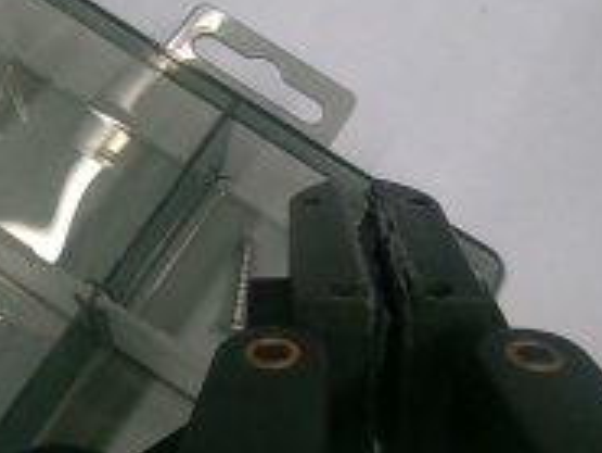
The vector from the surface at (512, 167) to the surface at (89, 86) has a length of 11.7cm.
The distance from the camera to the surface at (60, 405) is 15.4cm.
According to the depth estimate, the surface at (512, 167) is 20.0cm from the camera.
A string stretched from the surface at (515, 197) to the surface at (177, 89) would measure 10.2cm.
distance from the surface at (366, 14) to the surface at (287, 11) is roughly 2.4cm
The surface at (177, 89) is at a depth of 14.7cm.
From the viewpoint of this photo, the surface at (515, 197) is 19.7cm away.
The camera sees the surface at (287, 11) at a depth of 20.1cm.
